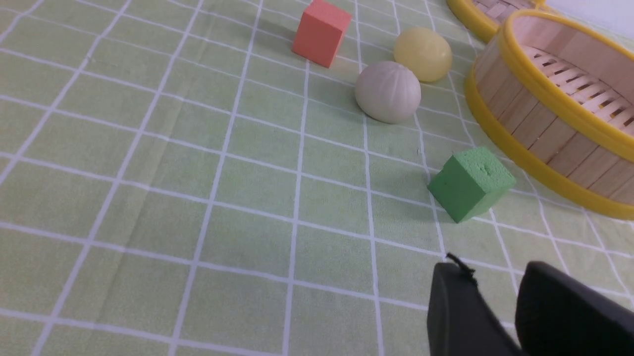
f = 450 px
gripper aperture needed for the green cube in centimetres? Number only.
4.8

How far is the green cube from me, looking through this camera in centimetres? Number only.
28.1

